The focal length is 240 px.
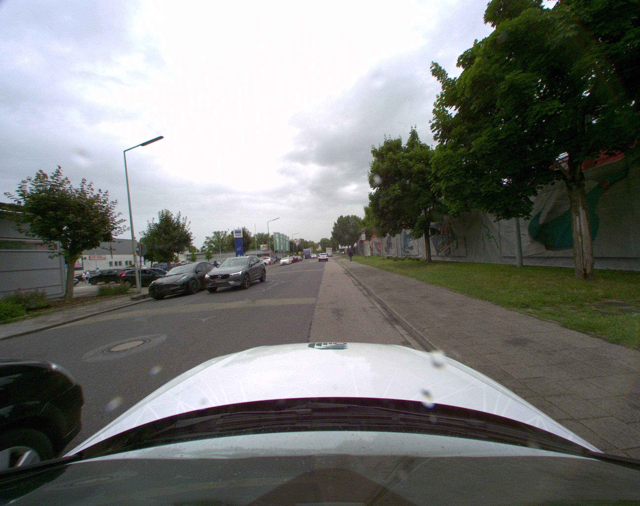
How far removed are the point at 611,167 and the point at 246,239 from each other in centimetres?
3875

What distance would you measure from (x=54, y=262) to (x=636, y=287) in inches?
973

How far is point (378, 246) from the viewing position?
138ft

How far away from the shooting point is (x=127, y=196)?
13887mm

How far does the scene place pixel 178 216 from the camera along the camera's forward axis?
902 inches

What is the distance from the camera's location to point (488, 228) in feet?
43.6

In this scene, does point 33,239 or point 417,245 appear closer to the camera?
point 33,239

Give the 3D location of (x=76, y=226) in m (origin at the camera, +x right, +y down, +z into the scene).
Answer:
(-12.69, -1.25, 12.23)

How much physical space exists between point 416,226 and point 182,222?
2035 cm

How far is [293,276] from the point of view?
55.5ft

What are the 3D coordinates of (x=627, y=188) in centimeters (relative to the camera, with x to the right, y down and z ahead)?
(887, -182, 701)

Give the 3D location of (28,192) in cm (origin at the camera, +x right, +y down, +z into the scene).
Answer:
(-1327, -260, 1072)

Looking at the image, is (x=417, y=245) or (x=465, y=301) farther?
(x=417, y=245)

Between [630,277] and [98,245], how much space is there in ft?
71.7

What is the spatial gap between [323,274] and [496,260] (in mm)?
10527

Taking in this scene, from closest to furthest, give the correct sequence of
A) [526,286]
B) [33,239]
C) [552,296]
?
[552,296] < [526,286] < [33,239]

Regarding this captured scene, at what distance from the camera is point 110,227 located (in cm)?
1280

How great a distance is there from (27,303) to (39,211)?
4.30 m

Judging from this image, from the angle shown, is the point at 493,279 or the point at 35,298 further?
the point at 35,298

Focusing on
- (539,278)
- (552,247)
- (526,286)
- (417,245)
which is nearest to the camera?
(526,286)

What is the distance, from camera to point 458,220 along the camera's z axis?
1603 centimetres

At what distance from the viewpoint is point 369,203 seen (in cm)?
1625

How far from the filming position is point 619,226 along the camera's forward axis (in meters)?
7.26
